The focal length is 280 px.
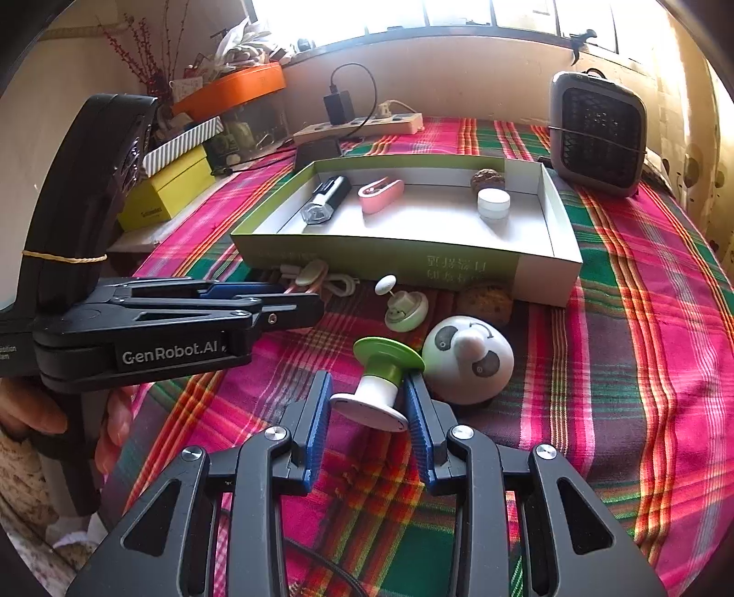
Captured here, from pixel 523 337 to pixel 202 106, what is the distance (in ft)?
2.315

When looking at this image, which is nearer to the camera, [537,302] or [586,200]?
[537,302]

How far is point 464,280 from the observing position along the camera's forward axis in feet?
0.501

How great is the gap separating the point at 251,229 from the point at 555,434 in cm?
25.0

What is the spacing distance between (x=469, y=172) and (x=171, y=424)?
0.315 m

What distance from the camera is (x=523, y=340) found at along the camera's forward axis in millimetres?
133

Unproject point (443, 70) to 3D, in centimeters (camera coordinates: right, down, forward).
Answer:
(16.2, -49.0, 41.2)

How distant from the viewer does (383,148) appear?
365 mm

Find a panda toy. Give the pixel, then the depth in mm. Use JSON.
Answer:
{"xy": [467, 358], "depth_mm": 114}

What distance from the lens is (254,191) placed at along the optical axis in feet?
1.179

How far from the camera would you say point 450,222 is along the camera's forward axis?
21.1 centimetres

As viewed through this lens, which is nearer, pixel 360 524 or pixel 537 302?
pixel 360 524

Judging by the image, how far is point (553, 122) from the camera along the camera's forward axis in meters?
0.202

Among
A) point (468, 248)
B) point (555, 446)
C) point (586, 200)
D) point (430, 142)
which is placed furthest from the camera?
point (430, 142)

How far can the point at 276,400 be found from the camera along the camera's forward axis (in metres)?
0.141

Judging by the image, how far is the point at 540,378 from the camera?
0.387 ft

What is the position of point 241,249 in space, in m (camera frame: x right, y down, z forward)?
(-0.099, -0.047, 0.206)

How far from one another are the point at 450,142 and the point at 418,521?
43.9cm
